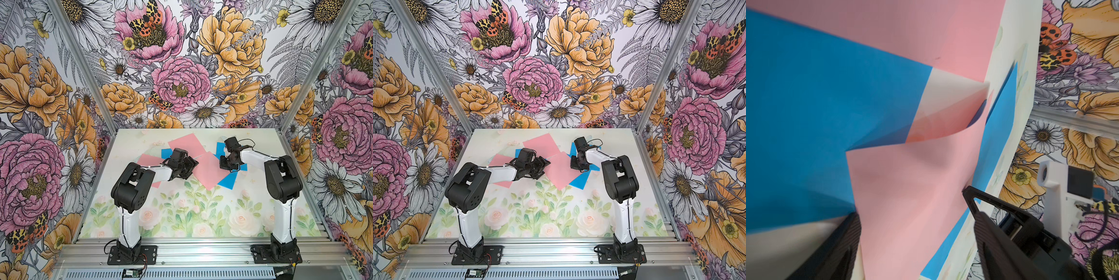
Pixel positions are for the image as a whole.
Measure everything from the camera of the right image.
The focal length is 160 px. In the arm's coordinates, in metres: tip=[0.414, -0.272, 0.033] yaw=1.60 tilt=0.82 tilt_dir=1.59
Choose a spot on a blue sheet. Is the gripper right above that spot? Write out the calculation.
Blue sheet: at (780, 115)
Spot straight below the gripper: (891, 195)
Gap right in the picture ≈ -0.040 m
Gap up in the picture ≈ 0.068 m
Picture right, in the arm's axes = (cos(yaw), sin(yaw)) = (cos(1.60), sin(1.60)) = (-0.029, 1.000)
Picture up, in the arm's axes = (-sin(yaw), cos(yaw)) = (-1.000, -0.029)
Move = gap right * picture right + gap up * picture up = -0.040 * (-0.029, 1.000) + 0.068 * (-1.000, -0.029) = (-0.067, -0.042) m
New position = tip + move = (0.414, -0.272) + (-0.067, -0.042) = (0.347, -0.314) m
Distance to move = sqrt((-0.067)^2 + (-0.042)^2) = 0.079 m
Lined up (within 0.02 m)? 0.079 >= 0.02, so no
